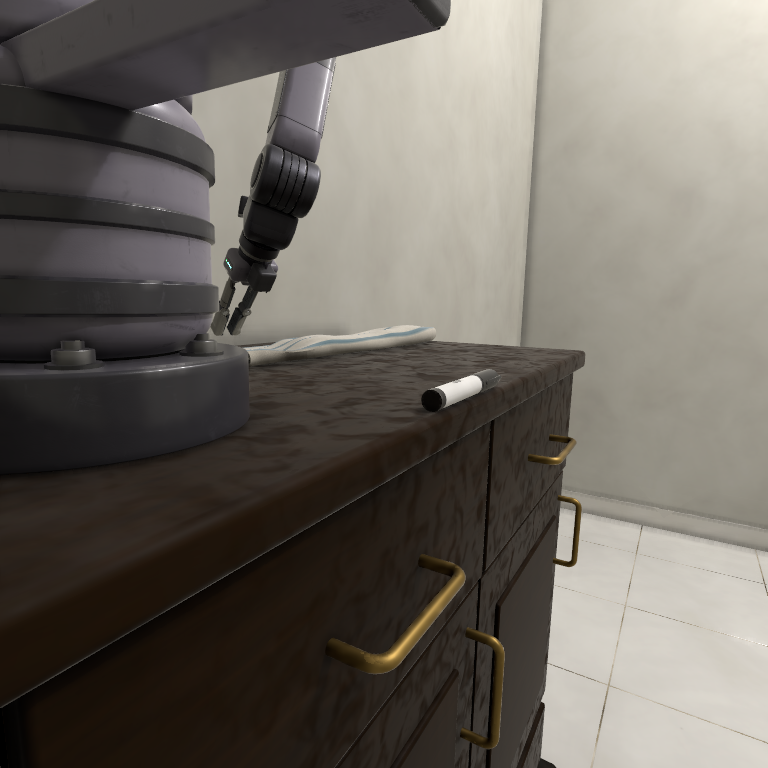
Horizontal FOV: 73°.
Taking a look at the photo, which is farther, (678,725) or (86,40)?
(678,725)

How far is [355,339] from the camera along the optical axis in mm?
766

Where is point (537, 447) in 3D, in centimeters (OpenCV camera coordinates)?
(21.4, 8.8, 71.6)

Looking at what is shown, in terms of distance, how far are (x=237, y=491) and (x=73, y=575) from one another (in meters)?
0.074

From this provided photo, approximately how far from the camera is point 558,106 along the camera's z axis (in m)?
2.174

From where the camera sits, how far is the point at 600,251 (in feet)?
7.105

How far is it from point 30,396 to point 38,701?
0.416ft

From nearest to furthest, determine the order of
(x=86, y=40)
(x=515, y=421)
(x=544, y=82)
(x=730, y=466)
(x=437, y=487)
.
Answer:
(x=86, y=40), (x=437, y=487), (x=515, y=421), (x=730, y=466), (x=544, y=82)

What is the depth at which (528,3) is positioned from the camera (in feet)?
6.564

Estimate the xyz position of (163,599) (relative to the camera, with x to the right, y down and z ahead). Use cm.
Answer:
(-7.6, 7.5, 17.8)

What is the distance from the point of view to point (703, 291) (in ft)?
6.561

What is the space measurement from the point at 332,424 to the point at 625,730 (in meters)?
1.245

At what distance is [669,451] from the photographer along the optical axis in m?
2.133

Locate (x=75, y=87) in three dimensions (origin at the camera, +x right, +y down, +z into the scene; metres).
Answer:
(-0.135, -0.130, 0.225)

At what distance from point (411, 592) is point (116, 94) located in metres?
0.363

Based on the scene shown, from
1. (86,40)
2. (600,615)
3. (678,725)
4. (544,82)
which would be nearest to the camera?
(86,40)

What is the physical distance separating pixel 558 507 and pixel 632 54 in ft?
6.494

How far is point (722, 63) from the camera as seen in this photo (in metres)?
1.878

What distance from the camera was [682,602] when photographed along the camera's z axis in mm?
1649

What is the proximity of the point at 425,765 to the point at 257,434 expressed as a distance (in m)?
0.357

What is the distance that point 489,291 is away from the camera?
6.392ft

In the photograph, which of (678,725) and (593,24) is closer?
(678,725)

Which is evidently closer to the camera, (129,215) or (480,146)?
(129,215)
